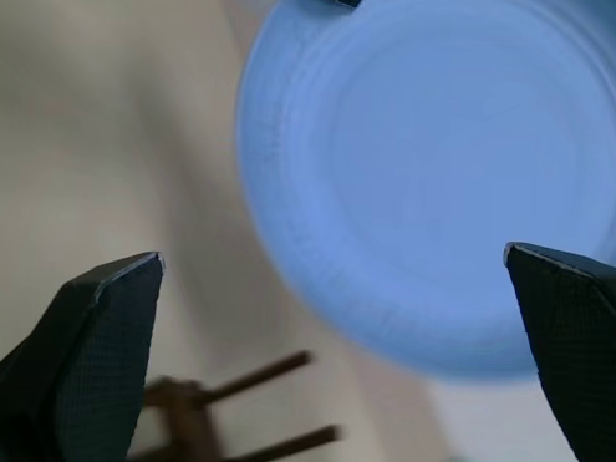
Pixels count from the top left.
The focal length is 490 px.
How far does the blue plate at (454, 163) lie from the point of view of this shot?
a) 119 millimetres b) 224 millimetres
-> b
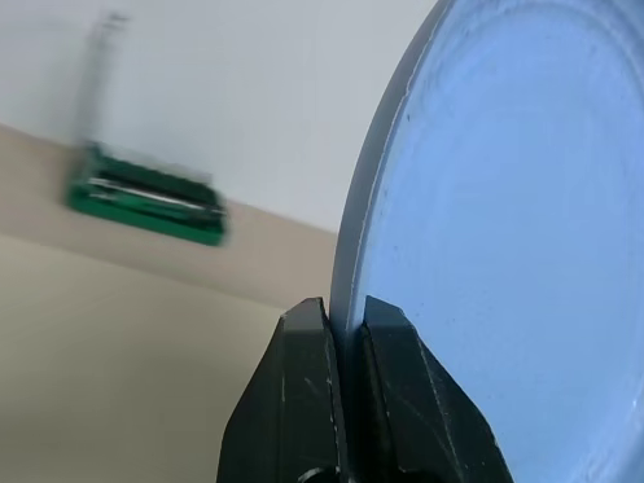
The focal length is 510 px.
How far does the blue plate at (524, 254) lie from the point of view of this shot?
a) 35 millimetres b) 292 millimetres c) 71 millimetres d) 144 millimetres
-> d
